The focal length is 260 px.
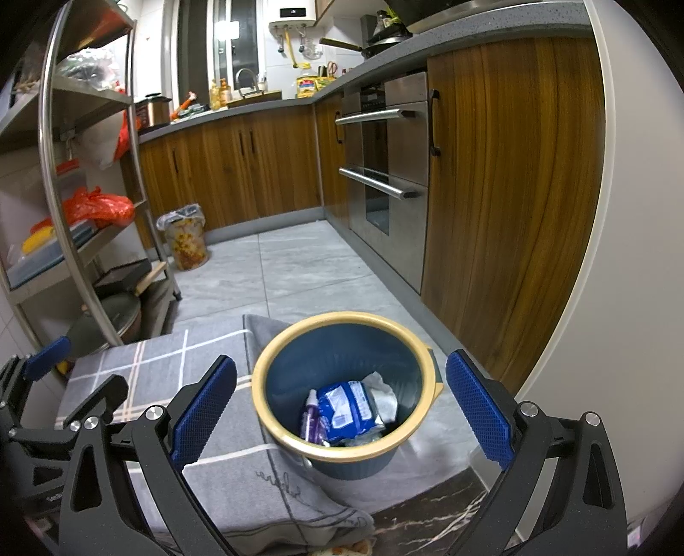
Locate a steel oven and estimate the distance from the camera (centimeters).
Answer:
(384,171), 75.5 centimeters

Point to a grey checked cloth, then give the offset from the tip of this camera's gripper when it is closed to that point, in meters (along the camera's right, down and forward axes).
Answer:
(222, 474), offset (-0.154, 0.209, 0.114)

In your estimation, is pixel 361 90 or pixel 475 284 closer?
pixel 475 284

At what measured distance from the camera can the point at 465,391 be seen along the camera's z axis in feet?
0.29

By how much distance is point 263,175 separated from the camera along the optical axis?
1.41m

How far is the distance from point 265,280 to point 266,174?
0.71 metres

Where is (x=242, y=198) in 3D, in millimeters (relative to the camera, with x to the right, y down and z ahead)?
(-595, -500, 1433)

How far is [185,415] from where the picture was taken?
0.217 ft

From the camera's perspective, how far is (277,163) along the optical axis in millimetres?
1397

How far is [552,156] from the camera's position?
0.25 meters

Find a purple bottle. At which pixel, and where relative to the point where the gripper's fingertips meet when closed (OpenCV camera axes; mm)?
[311, 417], offset (-60, 216, 318)

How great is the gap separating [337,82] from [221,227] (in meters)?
1.08

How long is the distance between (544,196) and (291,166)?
141.3 cm

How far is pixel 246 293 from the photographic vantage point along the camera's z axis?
1031 mm

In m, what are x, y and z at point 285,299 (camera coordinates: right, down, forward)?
(-0.216, 0.062, 0.979)

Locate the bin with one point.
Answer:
(342, 464)

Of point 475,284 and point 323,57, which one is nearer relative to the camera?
point 475,284

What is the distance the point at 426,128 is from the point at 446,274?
349mm

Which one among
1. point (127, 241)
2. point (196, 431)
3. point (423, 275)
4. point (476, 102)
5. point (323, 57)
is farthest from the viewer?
point (323, 57)

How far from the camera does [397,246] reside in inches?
32.13

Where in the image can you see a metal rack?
(89, 100)

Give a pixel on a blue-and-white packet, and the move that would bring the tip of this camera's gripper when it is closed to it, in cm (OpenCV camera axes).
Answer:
[349, 408], offset (1.1, 19.3, 31.3)

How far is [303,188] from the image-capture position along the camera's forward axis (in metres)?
1.53
